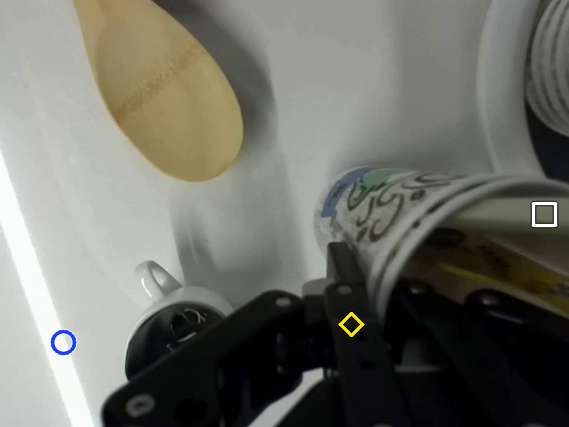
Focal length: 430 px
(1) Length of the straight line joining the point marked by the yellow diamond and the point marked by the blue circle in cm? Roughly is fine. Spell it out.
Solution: Twenty-four centimetres
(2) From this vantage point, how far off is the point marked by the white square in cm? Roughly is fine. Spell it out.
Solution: Twelve centimetres
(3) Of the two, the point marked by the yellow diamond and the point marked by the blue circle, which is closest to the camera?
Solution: The point marked by the yellow diamond
